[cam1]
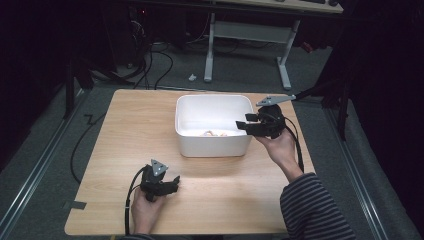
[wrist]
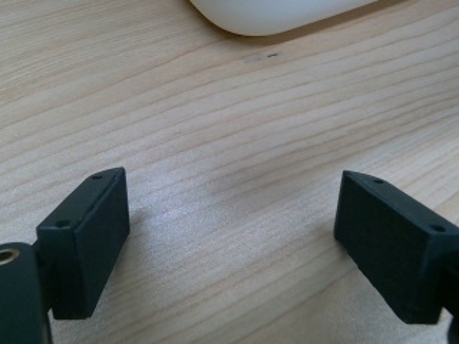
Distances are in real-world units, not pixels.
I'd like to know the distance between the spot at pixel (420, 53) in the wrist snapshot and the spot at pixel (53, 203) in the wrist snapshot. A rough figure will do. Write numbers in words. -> Seven inches.
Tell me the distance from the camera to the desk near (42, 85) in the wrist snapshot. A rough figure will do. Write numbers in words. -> Five inches.
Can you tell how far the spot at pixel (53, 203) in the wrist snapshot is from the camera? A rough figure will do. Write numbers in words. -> Four inches.
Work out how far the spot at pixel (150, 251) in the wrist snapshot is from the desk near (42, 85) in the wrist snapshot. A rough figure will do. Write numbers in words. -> Four inches.
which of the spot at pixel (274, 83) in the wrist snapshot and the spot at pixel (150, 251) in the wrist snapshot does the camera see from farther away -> The spot at pixel (274, 83) in the wrist snapshot.
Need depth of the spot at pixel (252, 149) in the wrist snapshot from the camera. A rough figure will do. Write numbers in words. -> Five inches.
